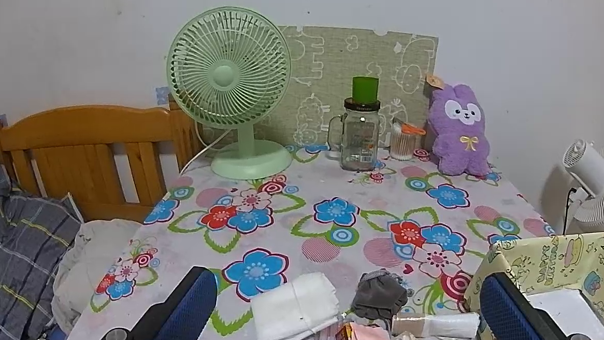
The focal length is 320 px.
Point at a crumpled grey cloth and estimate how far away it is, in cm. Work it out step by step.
Location: (378, 294)
Opposite edges: (356, 287), (403, 307)
Size in the image = sqrt((403 - 356)^2 + (307 - 287)^2) = 51 px
Actual size: about 5.4 cm
Distance from the camera = focal length * actual size / size in the image = 320 * 5.4 / 51 = 33.9 cm
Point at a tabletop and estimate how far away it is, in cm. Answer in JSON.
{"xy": [385, 200], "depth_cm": 55.6}
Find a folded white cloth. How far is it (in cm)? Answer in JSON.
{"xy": [294, 308], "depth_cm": 29.7}
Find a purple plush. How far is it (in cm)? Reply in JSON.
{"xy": [459, 130], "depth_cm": 65.4}
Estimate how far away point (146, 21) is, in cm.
59.2
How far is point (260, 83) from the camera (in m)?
0.49
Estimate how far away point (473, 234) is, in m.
0.48
